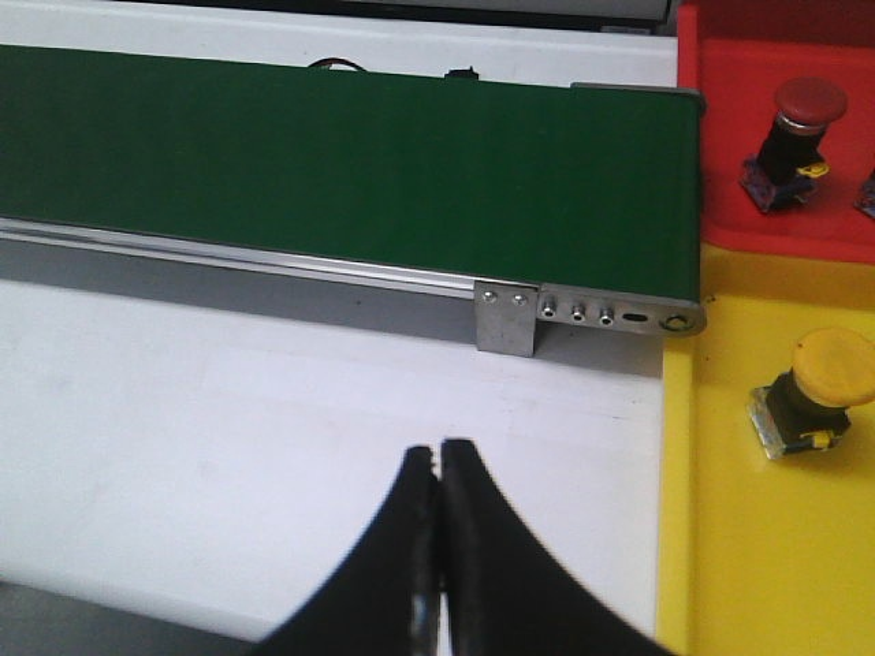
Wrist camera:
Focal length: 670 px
If the gripper needs to retreat from the yellow button at pixel <834, 358>, does it go left or right from the camera's viewpoint? -> left
Swinging the camera left or right: which one points it more away from the yellow button at pixel <834, 358>? -> left
